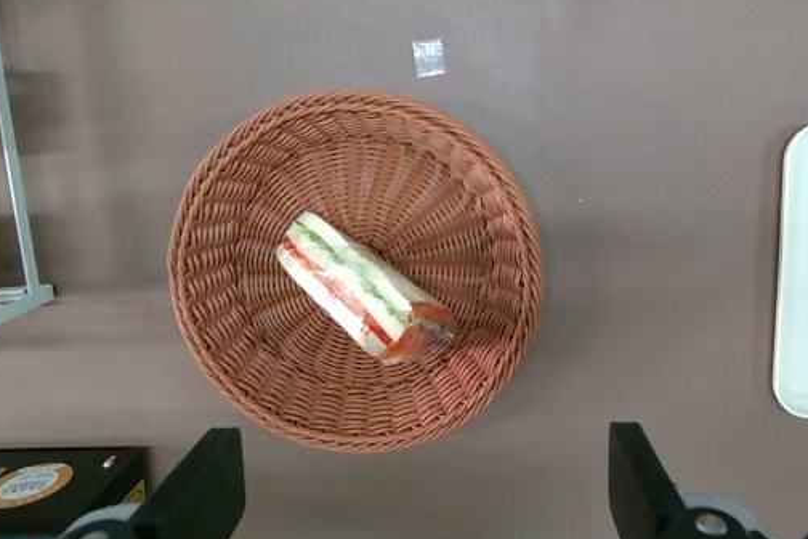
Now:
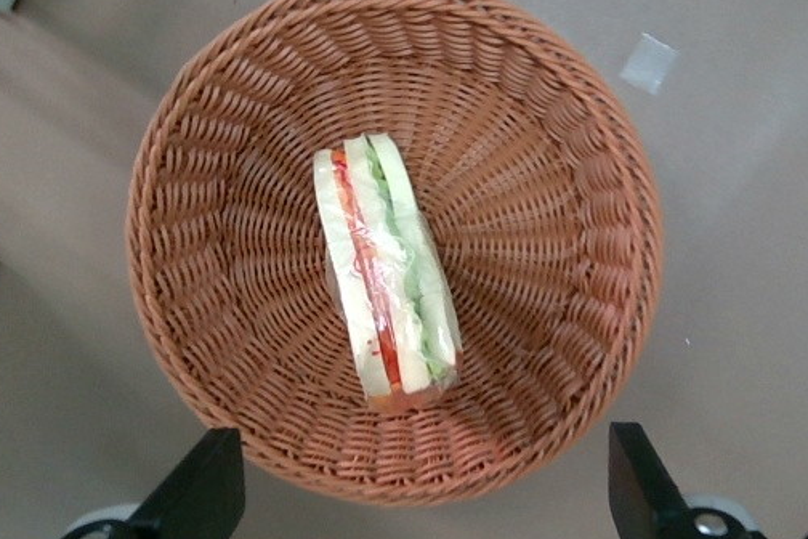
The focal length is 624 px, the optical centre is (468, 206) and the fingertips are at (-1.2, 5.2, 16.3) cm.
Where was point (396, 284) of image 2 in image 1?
[357, 289]
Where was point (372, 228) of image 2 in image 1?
[328, 269]
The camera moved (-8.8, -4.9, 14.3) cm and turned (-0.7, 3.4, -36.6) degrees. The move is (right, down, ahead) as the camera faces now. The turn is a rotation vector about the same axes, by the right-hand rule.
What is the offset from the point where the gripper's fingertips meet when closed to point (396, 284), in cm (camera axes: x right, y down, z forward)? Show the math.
Same point in image 1: (357, 289)
Lens distortion: small
Without the rotation = (357, 289) rotated by (0.7, -3.4, 36.6) degrees = (295, 188)
Disparity in x = 295 - 396 = -101 px
Pixels from centre = 295 - 468 = -173 px
Depth = (focal length * move right - pixels from centre * move ahead) / disparity = (624 * (-8.8) - (-173) * 14.3) / (-101) = (-5491.2 - (-2473.9)) / (-101) = -3017.3 / (-101) = 29.9 cm
Right of the camera = (x - centre x) * depth / focal length = (396 - 468) * 29.9 / 624 = -3.4 cm
Down from the camera = (y - centre y) * depth / focal length = (284 - 206) * 29.9 / 624 = 3.7 cm
Offset = (right, down, depth) - fingertips = (-3.4, 3.7, 29.9) - (-1.2, 5.2, 16.3) = (-2.2, -1.5, 13.6) cm
If I closed now, would that point be between the fingertips? no
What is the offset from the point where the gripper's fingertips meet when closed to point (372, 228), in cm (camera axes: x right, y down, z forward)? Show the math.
Same point in image 1: (328, 269)
Lens distortion: small
Without the rotation = (328, 269) rotated by (0.7, -3.4, 36.6) degrees = (283, 154)
Disparity in x = 283 - 372 = -89 px
Pixels from centre = 283 - 468 = -185 px
Depth = (focal length * move right - pixels from centre * move ahead) / disparity = (624 * (-8.8) - (-185) * 14.3) / (-89) = (-5491.2 - (-2645.5)) / (-89) = -2845.7 / (-89) = 32.0 cm
Right of the camera = (x - centre x) * depth / focal length = (372 - 468) * 32.0 / 624 = -4.9 cm
Down from the camera = (y - centre y) * depth / focal length = (228 - 206) * 32.0 / 624 = 1.1 cm
Offset = (right, down, depth) - fingertips = (-4.9, 1.1, 32.0) - (-1.2, 5.2, 16.3) = (-3.7, -4.1, 15.7) cm
If I closed now, would that point be between the fingertips? no
